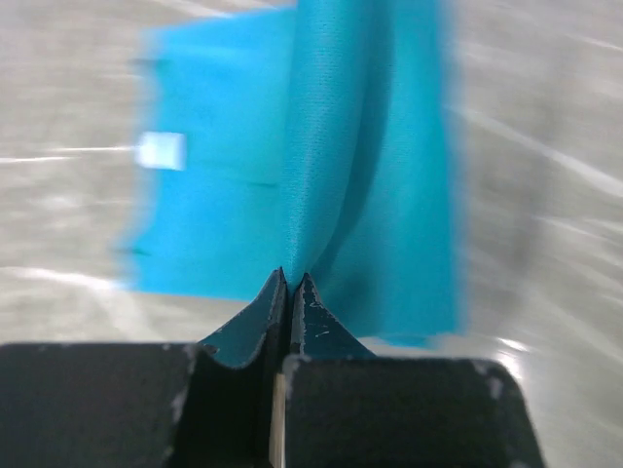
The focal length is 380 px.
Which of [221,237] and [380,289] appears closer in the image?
[380,289]

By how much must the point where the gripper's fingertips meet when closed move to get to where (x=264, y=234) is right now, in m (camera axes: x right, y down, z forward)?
(-0.026, -0.019, 0.119)

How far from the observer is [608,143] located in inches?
8.92

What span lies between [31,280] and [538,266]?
14.98 inches

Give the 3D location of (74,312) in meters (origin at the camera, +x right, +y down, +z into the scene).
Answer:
(-0.187, 0.060, 0.300)

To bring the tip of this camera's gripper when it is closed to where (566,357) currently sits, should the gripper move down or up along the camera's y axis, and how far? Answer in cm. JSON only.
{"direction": "down", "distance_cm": 5.2}

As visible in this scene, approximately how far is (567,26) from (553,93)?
4.5cm

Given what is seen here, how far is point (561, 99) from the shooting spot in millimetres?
236

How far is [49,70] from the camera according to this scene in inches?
13.48

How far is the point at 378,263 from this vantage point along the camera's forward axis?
23.1cm

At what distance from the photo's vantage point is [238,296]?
0.877 ft

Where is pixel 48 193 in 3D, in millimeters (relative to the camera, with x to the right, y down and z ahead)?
(-225, -37, 323)

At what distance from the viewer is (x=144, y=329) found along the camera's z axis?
0.929 ft

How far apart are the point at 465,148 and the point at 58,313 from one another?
0.331 meters

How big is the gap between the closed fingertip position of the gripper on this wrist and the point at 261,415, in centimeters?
8.8

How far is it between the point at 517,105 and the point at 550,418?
18.9 centimetres

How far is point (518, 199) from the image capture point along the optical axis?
23.5 centimetres

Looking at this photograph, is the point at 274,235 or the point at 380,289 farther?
the point at 274,235

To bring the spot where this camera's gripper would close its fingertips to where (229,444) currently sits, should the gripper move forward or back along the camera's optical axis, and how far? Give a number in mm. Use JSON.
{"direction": "back", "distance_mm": 96}

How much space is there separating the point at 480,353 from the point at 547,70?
0.601 ft

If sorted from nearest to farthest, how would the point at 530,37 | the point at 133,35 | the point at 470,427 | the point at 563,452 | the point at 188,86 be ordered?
the point at 470,427 < the point at 563,452 < the point at 530,37 < the point at 188,86 < the point at 133,35

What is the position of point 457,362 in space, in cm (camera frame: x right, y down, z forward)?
(1.3, 1.1, 3.3)

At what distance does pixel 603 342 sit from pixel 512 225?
0.266 ft

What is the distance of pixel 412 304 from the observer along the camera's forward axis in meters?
0.234

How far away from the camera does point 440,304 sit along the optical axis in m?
0.234

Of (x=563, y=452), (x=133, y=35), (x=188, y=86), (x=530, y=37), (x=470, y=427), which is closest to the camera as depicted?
(x=470, y=427)

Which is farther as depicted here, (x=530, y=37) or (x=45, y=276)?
(x=45, y=276)
